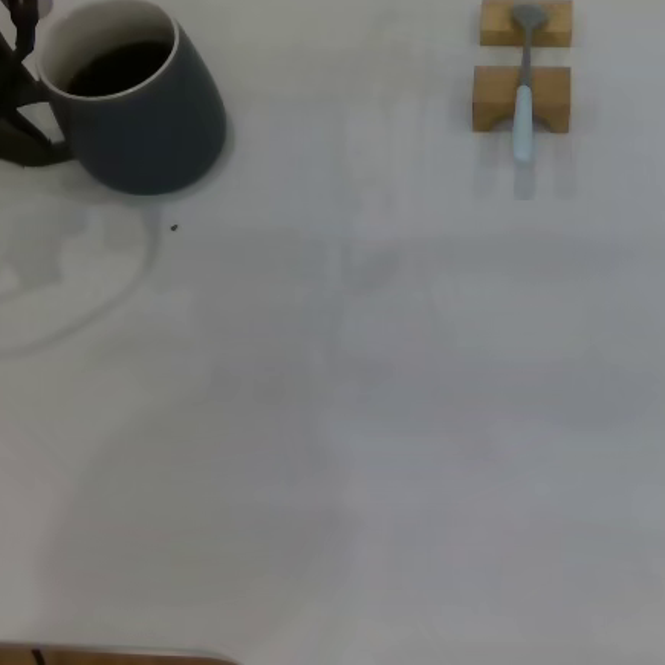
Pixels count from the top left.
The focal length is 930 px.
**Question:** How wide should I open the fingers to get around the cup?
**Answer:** 0.086 m

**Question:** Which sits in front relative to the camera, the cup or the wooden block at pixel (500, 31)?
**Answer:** the cup

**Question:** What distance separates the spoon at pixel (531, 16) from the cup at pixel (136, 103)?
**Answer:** 0.259 m

